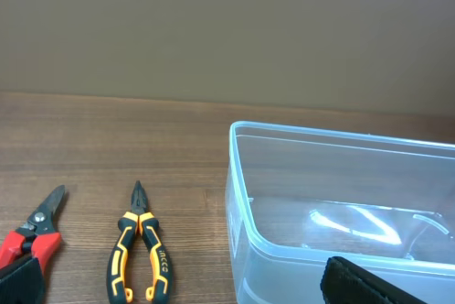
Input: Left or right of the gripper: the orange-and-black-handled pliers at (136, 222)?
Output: left
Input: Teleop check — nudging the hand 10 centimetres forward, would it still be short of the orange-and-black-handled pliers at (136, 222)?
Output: yes
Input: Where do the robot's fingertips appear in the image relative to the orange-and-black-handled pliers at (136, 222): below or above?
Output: below
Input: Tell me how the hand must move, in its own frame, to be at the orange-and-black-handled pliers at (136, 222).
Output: left by 5.0 centimetres / down by 11.5 centimetres / forward by 17.7 centimetres
